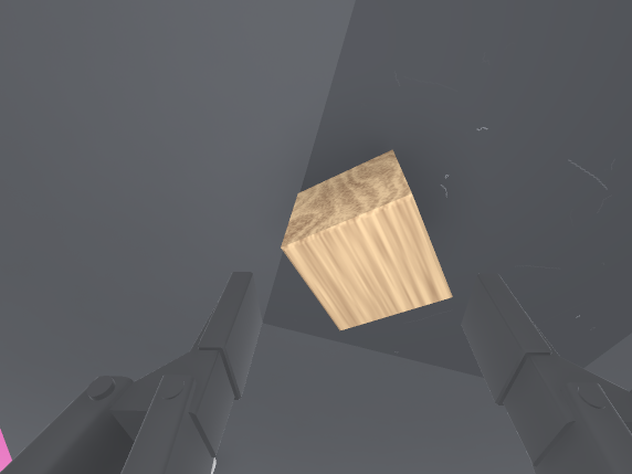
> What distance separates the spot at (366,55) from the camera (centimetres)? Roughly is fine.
13
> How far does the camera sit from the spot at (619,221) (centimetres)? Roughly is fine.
16
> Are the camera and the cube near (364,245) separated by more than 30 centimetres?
No
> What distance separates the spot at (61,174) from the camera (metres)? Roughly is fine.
0.18
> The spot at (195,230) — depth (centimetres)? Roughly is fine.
19
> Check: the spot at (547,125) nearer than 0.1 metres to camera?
No
